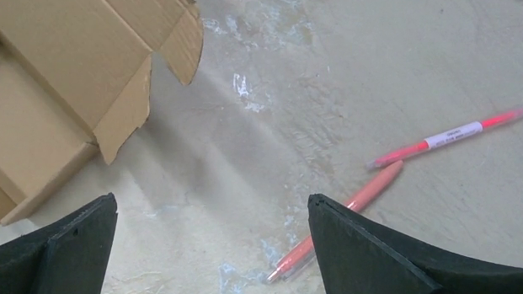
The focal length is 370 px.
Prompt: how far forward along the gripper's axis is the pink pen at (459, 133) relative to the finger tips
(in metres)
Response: around 0.122 metres

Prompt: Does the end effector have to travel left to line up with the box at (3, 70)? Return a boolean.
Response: true

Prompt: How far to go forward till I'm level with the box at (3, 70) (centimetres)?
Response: around 19.7 centimetres

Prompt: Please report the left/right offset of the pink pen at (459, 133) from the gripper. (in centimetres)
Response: right: 20.5 centimetres

